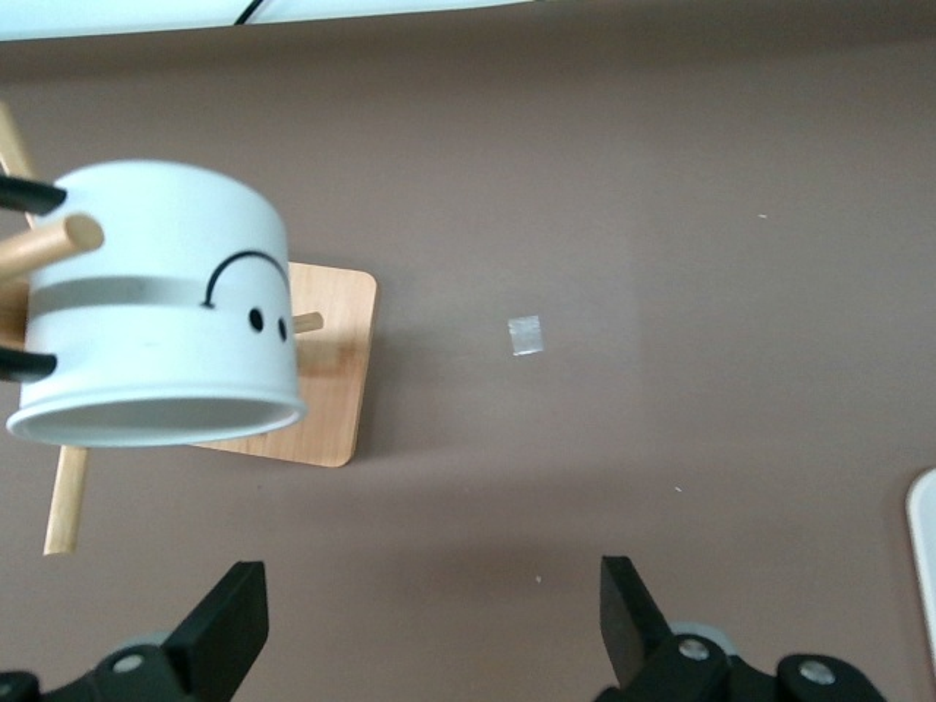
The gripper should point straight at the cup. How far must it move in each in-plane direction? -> left: 0.084 meters, then up: 0.076 meters
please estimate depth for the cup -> about 0.167 meters
